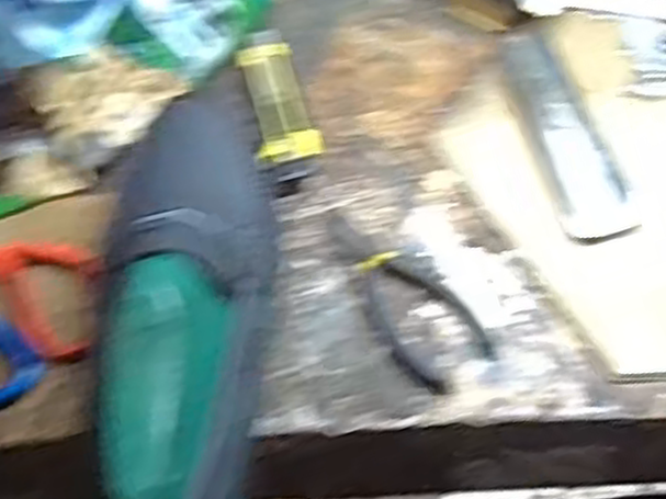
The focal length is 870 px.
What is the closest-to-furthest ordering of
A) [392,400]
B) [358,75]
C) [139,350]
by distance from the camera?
[139,350] → [392,400] → [358,75]

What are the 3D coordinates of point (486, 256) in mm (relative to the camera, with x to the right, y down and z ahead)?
(106, 5, 586)

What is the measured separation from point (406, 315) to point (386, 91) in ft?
0.67

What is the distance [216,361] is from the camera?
0.50 m

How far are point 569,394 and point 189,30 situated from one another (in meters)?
0.38

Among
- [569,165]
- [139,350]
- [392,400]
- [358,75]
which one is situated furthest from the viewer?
[358,75]

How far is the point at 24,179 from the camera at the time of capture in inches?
25.18

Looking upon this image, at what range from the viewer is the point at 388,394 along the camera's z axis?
540 millimetres

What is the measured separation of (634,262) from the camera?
1.845 ft

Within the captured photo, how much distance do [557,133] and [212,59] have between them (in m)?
0.26

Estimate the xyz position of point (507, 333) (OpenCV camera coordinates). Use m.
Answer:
(0.113, 0.054, 0.548)

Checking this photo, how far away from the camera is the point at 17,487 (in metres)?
0.83

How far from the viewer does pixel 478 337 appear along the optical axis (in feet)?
1.80

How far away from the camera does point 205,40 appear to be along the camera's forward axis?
671 mm

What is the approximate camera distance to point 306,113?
26.17 inches

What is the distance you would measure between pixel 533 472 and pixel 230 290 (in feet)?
0.72

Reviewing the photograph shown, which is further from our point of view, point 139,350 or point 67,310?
point 67,310

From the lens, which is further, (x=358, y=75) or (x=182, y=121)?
(x=358, y=75)

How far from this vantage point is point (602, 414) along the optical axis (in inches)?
20.13

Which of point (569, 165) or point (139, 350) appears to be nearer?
point (139, 350)

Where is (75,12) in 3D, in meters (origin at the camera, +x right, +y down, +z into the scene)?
(-0.158, -0.153, 0.601)

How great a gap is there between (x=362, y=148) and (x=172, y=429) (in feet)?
0.89

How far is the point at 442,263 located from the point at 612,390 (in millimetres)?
141
